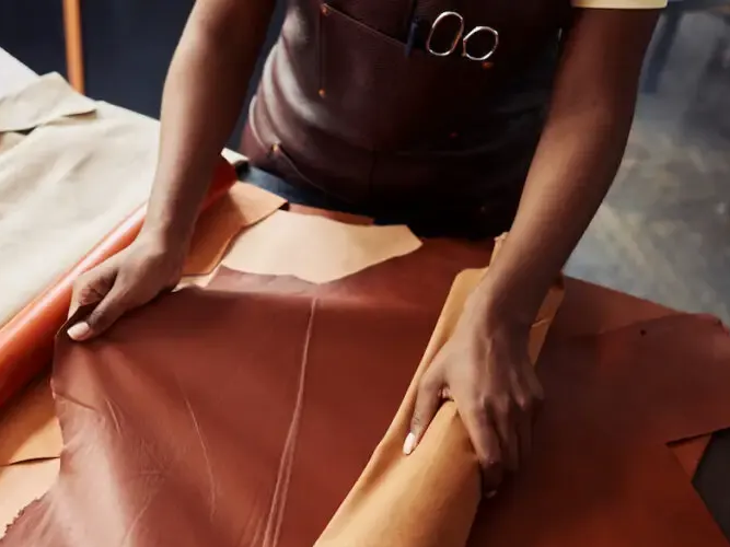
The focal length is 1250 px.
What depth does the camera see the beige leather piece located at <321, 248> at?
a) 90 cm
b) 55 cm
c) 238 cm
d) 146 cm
d)

